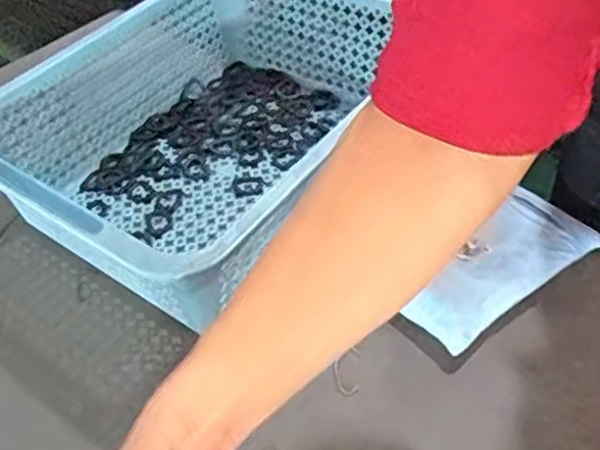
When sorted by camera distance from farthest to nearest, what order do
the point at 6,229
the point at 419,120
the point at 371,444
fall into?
the point at 6,229 → the point at 371,444 → the point at 419,120

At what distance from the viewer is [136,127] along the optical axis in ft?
2.300

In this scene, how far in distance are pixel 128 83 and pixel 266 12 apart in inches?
6.98

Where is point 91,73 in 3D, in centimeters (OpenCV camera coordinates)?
(-20.5, -14.8, 64.1)

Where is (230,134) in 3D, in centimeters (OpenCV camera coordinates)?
(-7.4, -9.6, 70.3)

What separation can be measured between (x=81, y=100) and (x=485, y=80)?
0.443 metres

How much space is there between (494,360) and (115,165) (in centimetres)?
39.3

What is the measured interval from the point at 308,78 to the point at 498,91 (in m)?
0.454

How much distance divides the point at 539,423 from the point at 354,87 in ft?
1.254

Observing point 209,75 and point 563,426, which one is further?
point 209,75

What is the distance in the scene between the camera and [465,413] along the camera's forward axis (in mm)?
476

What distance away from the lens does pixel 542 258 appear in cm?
52.9

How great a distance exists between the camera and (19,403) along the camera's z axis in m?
0.485

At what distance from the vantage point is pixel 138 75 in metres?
0.690

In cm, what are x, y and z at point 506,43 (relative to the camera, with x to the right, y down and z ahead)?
(9.0, -8.1, 30.6)

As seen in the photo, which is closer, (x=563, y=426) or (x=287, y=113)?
(x=563, y=426)

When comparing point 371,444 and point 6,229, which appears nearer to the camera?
point 371,444

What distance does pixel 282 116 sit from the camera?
71.8 centimetres

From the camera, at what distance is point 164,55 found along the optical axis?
27.99 inches

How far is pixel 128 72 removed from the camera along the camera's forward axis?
26.73 inches

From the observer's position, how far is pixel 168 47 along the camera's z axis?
2.340ft

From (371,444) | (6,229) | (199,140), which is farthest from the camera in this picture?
(199,140)

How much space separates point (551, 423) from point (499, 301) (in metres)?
0.086
